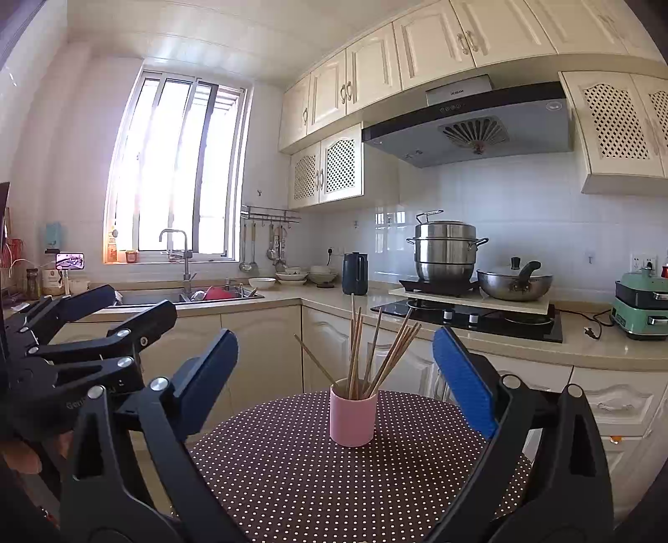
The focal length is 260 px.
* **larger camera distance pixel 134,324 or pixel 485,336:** pixel 485,336
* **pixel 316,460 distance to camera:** 32.9 centimetres
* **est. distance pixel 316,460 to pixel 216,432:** 20.0 centimetres
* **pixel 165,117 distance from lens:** 130.7 centimetres
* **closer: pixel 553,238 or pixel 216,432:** pixel 216,432
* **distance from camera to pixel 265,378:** 119.3 centimetres
